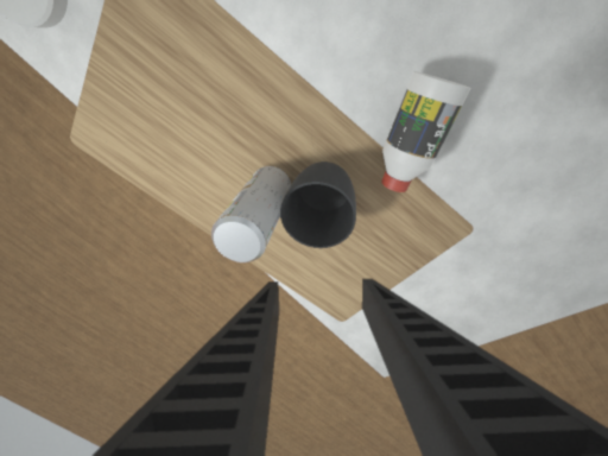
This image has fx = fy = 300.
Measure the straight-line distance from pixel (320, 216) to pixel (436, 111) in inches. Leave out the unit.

7.0

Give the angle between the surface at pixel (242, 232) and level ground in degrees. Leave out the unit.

1

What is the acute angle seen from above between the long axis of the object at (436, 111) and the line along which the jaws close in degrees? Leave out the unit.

76

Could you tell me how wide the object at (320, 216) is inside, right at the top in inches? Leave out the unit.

3.0

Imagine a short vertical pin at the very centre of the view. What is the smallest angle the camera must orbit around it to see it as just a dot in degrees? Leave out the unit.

33

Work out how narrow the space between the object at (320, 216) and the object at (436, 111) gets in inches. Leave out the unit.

1.2

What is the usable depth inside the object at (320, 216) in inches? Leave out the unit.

2.9

